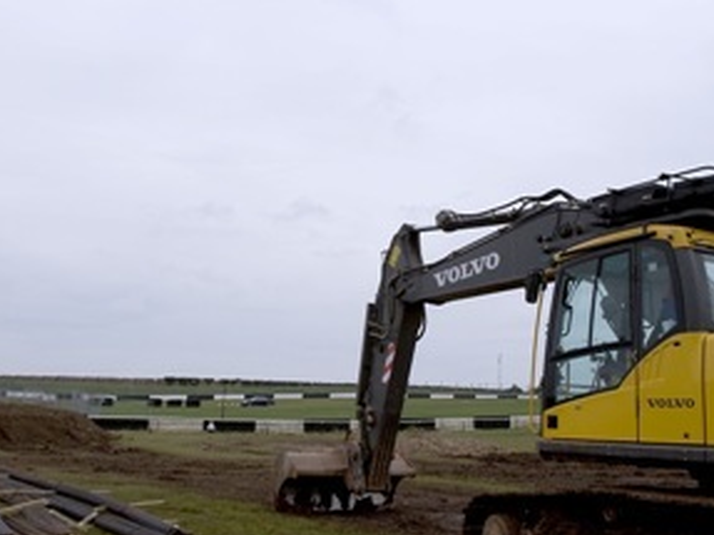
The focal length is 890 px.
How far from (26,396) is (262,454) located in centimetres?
3062

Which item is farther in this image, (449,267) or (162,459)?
(162,459)

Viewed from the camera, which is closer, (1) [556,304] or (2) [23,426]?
(1) [556,304]

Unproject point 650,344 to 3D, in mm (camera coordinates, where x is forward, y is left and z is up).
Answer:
(8252, -2755, -725)

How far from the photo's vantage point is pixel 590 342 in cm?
900

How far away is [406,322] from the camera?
43.6 ft

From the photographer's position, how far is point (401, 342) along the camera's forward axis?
13.3m

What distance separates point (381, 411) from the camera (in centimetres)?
1367

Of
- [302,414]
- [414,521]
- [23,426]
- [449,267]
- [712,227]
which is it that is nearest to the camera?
[712,227]

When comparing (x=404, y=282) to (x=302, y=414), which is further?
(x=302, y=414)

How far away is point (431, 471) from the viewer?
22.9m

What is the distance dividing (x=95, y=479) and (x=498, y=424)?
24.8 m

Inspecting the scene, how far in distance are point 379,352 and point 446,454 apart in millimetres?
14669

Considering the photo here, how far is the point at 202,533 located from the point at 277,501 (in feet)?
8.46

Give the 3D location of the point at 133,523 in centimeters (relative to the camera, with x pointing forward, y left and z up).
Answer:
(1242, 299, -345)

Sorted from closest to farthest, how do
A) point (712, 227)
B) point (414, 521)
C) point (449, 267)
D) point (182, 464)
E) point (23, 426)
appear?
point (712, 227)
point (449, 267)
point (414, 521)
point (182, 464)
point (23, 426)

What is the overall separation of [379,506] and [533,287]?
6.70 meters

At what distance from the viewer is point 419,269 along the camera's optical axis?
1296 centimetres

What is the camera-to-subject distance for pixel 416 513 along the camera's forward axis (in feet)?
50.1

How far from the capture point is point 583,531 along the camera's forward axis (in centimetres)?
935

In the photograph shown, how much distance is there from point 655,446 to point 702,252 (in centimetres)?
184

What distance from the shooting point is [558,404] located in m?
9.30

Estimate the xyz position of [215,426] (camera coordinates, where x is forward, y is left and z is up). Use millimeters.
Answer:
(36873, 5653, -6439)
